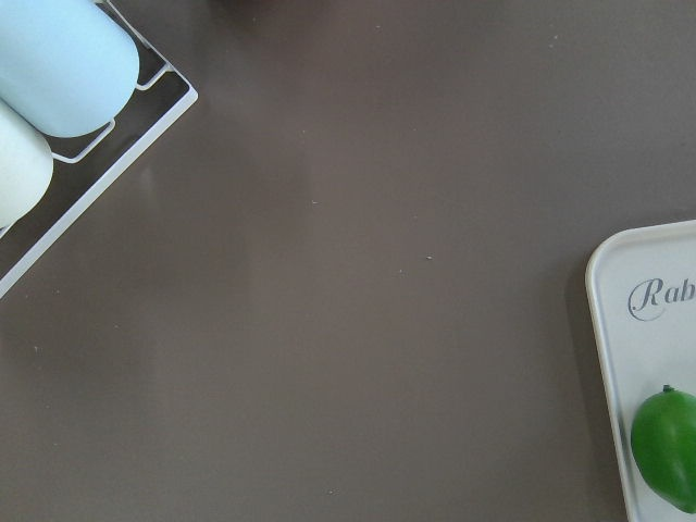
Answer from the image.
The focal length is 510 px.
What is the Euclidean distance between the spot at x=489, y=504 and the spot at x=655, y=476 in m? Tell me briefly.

Roughly 0.103 metres.

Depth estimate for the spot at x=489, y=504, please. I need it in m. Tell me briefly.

Maybe 0.341 metres.

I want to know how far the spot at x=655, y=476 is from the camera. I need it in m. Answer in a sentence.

It's roughly 0.308 metres from the lens.

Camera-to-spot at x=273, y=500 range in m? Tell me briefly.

0.346 metres.

